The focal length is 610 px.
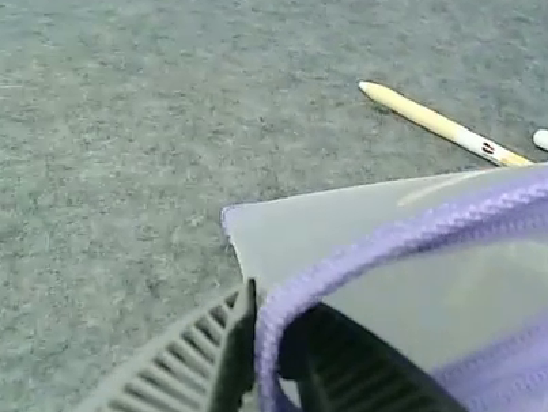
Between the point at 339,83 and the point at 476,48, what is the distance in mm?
117

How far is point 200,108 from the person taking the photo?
0.367 metres

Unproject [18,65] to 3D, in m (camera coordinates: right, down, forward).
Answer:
(-0.150, -0.082, 0.370)

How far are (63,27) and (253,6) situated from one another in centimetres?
12.7

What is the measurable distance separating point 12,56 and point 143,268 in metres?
0.170

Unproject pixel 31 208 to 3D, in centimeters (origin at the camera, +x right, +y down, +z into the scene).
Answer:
(-11.9, 0.1, 31.1)

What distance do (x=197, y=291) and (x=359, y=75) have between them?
0.628 feet

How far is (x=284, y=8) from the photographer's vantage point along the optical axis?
17.17 inches

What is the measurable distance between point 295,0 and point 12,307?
28.6 centimetres

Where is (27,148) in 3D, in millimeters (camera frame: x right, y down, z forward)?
(-130, -30, 333)

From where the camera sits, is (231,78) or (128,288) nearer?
(128,288)

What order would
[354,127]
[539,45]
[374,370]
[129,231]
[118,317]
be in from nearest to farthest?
[374,370] → [118,317] → [129,231] → [354,127] → [539,45]

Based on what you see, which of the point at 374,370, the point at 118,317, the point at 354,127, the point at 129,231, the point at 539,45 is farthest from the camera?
the point at 539,45

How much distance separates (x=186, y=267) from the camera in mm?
300

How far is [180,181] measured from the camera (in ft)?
1.087

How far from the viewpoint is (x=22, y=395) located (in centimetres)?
25.7

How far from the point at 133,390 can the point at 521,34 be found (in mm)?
439

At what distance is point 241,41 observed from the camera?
1.341 feet

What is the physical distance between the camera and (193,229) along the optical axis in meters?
0.313

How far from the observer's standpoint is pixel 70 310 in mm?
281

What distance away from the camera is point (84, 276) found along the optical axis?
0.292 metres

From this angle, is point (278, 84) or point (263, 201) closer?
point (263, 201)

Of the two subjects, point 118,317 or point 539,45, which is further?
point 539,45
